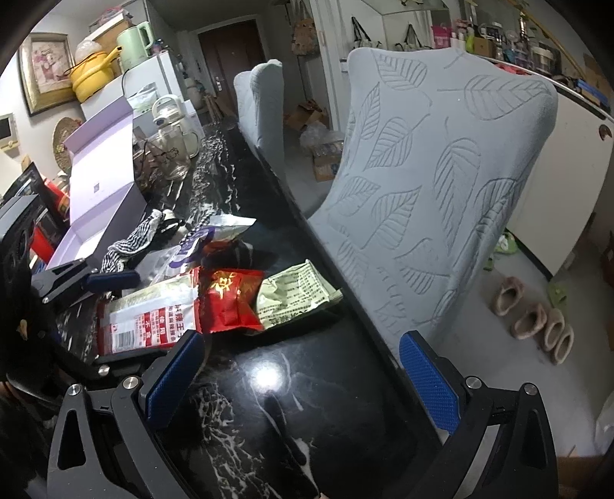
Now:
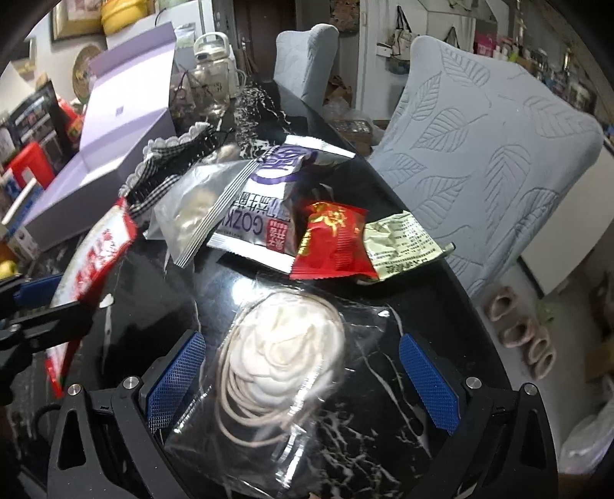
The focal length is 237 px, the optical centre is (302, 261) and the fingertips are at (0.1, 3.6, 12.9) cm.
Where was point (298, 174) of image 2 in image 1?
[198, 253]
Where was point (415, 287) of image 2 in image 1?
[319, 329]
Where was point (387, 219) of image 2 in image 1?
[281, 273]
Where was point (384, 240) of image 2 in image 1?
[271, 295]
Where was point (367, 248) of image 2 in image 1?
[258, 303]
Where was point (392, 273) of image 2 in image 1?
[274, 324]
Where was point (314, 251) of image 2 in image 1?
[207, 312]
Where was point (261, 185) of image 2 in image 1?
[172, 270]
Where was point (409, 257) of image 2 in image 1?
[296, 308]
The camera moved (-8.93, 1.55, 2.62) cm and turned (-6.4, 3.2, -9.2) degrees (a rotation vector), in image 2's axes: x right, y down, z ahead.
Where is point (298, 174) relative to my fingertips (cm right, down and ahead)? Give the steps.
Same point in image 1: (198, 253)
Lens distortion: too large to triangulate
Depth ≈ 15.2 cm
Right of the camera ≈ -0.3 cm
Down from the camera ≈ -5.9 cm
From the fingertips = (right, down, depth) − fingertips = (-0.3, -5.9, 15.2) − (0.1, 3.6, 12.9) = (-0.4, -9.5, 2.3) cm
Is that point where the fingertips would close? no
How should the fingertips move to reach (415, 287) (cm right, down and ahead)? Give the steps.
Same point in image 1: (319, 329)
Lens distortion: too large to triangulate
Depth ≈ 14.9 cm
Right of the camera ≈ 7.8 cm
Down from the camera ≈ 1.8 cm
From the fingertips = (right, down, depth) − fingertips = (7.8, 1.8, 14.9) − (0.1, 3.6, 12.9) = (7.7, -1.8, 2.0) cm
Is that point where the fingertips would close? no
